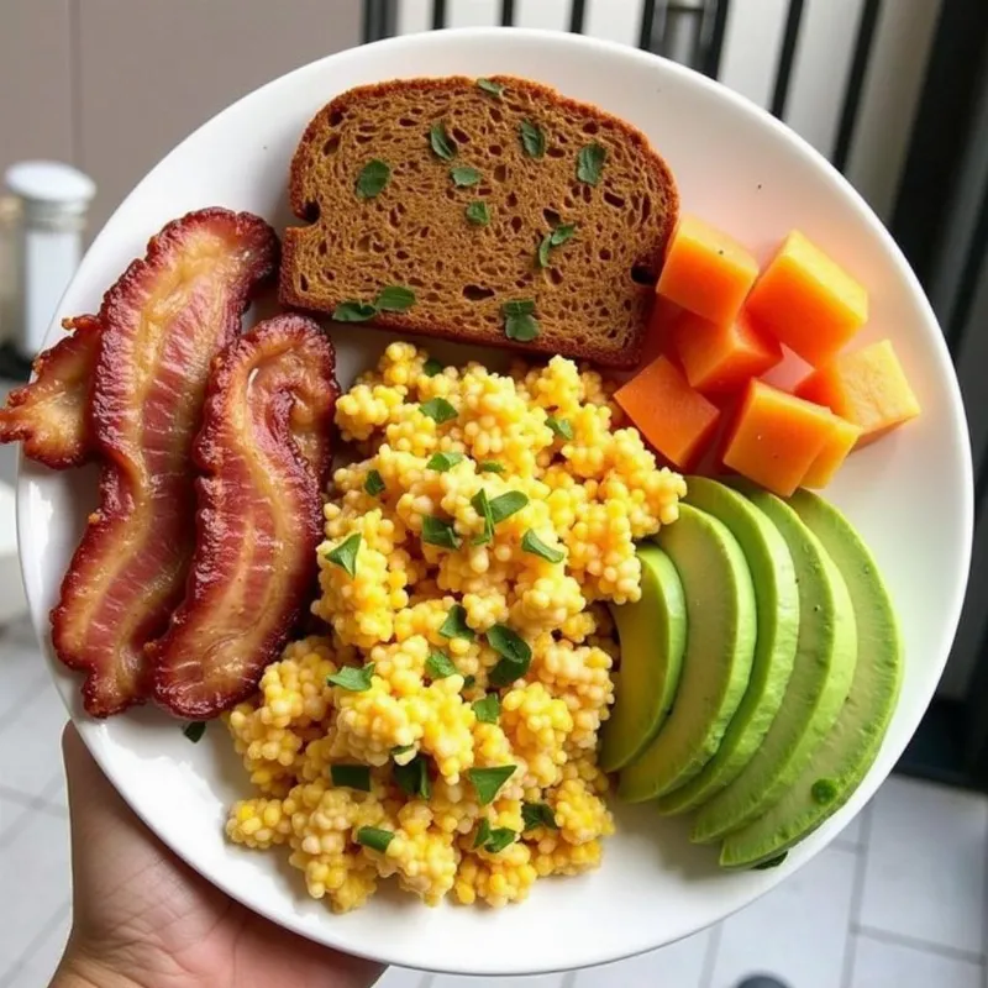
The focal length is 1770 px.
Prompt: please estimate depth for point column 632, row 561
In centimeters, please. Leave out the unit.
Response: 48.9

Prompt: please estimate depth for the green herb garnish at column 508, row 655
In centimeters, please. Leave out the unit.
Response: 48.7

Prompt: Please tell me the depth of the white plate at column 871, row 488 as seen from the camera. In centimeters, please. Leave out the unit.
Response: 51.8

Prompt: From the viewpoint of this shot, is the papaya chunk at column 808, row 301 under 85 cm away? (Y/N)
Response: Y

